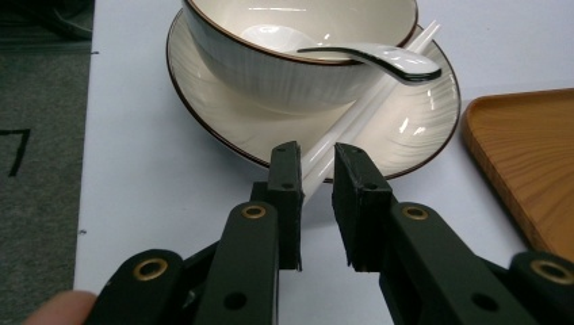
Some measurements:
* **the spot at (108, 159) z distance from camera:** 16cm
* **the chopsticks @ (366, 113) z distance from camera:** 16cm
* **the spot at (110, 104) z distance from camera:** 18cm
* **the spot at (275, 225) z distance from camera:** 7cm
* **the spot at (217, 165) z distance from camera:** 16cm
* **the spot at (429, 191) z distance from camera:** 18cm
